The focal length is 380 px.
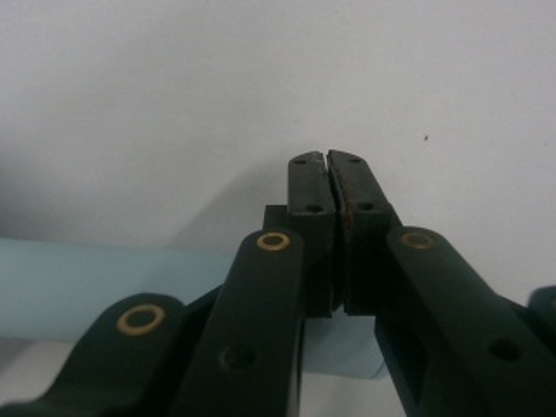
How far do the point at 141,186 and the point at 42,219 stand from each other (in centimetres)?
2.8

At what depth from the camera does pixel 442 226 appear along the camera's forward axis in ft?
0.410

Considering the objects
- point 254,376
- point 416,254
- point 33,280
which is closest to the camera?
point 254,376

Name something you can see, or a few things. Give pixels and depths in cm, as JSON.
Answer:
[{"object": "handle", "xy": [66, 291], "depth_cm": 9.8}]

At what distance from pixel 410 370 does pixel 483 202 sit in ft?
0.270

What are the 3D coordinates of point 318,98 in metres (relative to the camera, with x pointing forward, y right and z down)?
(0.123, 0.014, -0.036)

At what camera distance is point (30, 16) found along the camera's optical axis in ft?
0.378

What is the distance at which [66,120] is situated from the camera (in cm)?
11.4

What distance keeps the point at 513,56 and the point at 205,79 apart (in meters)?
0.112

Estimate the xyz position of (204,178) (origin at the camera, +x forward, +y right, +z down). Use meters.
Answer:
(0.117, -0.022, -0.009)

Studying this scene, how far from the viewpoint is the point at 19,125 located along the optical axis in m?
0.113

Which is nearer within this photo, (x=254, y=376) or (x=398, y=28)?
(x=254, y=376)

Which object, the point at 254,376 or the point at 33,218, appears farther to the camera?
the point at 33,218

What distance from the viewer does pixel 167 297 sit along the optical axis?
0.066m

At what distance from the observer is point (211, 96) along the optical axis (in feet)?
0.392

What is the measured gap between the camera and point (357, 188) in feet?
0.289

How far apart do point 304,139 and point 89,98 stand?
66 millimetres

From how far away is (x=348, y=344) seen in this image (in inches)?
4.12
